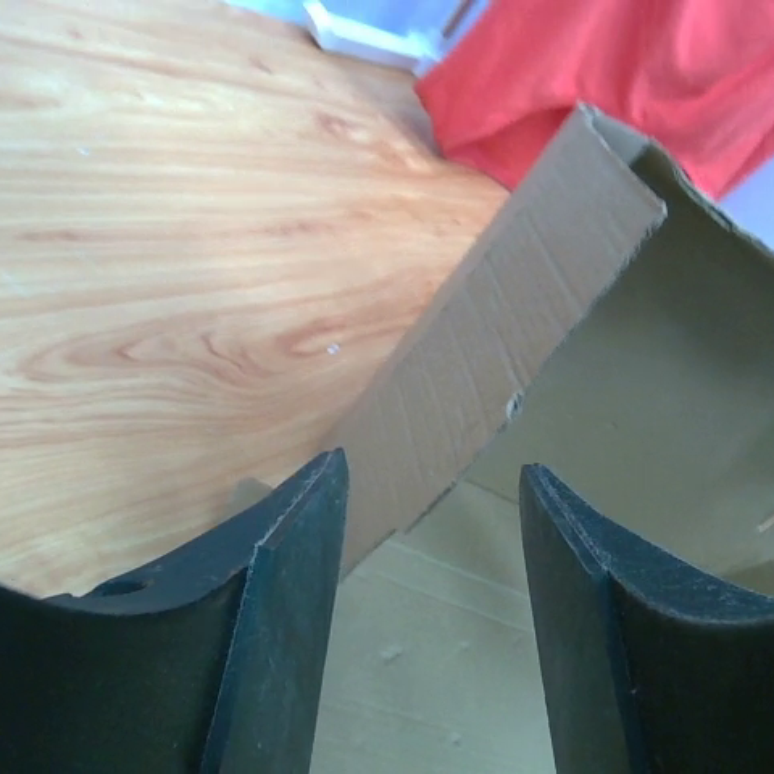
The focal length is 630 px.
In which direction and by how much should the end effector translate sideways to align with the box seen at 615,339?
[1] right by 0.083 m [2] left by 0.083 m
[1]
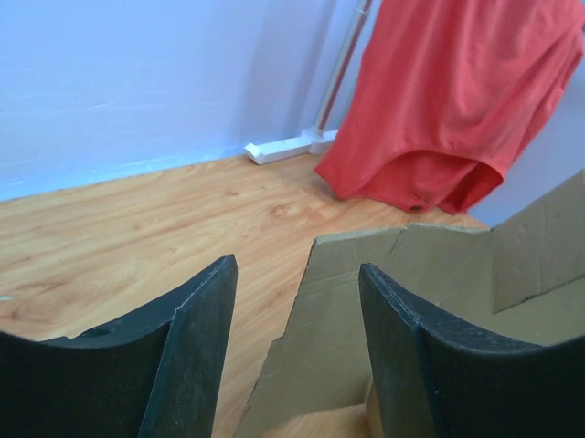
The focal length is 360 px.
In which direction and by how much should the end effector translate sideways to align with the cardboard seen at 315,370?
Right by 0.012 m
